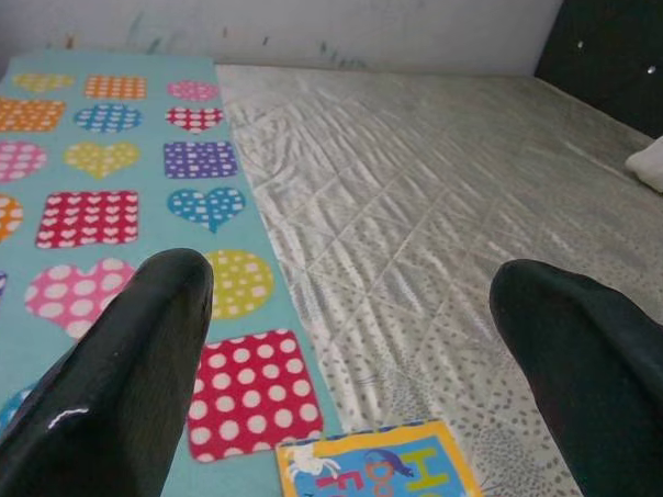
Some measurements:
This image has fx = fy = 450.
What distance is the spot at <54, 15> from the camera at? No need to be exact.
Around 45 in
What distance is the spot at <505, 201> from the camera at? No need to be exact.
Around 36 in
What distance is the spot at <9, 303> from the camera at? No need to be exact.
Around 21 in
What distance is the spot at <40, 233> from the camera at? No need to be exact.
Around 25 in
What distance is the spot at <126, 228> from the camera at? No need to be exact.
Around 26 in
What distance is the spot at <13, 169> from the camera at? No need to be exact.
Around 29 in
